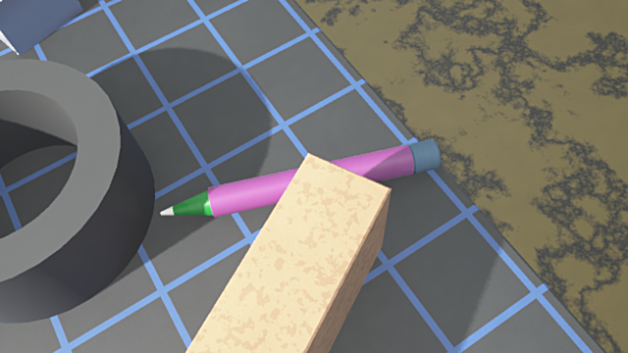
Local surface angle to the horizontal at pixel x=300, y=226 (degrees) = 0
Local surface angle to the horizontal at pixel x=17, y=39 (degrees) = 90
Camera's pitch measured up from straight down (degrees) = 28
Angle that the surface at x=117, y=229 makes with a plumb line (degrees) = 0
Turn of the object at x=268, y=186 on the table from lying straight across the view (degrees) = 12
